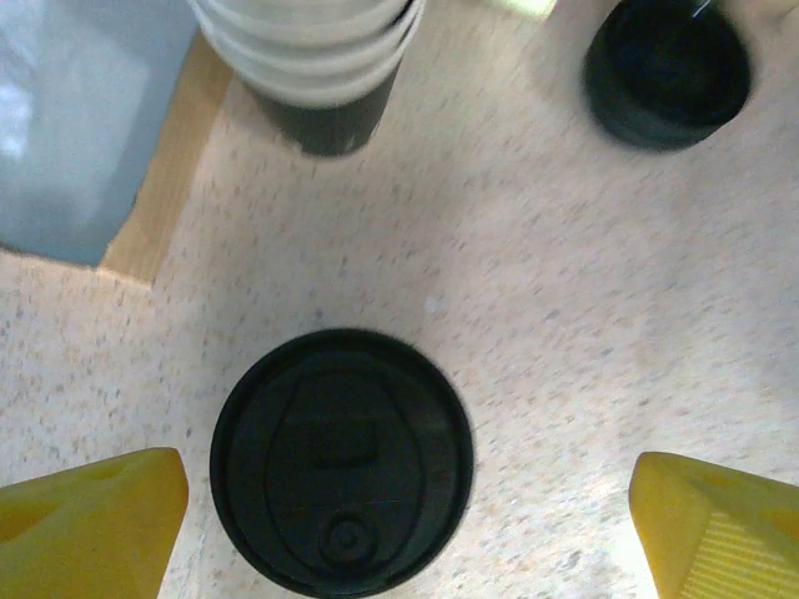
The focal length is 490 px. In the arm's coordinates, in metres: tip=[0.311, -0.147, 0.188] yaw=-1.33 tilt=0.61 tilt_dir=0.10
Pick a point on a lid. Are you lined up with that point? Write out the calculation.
Lid: pixel (342, 458)
Where the gripper would land if it went straight down: (387, 431)
Gap right in the picture ≈ -0.015 m
Gap up in the picture ≈ -0.009 m
Picture right, in the arm's axes = (cos(yaw), sin(yaw)) = (cos(-1.33), sin(-1.33)) = (0.238, -0.971)
Picture up, in the arm's axes = (-sin(yaw), cos(yaw)) = (0.971, 0.238)
Move = gap right × picture right + gap up × picture up = -0.015 × (0.238, -0.971) + (-0.009) × (0.971, 0.238) = (-0.012, 0.012) m
New position = tip + move = (0.311, -0.147) + (-0.012, 0.012) = (0.299, -0.135) m
Distance to move = √((-0.012)² + 0.012²) = 0.017 m
Lined up (within 0.02 m)? 0.017 < 0.02, so yes
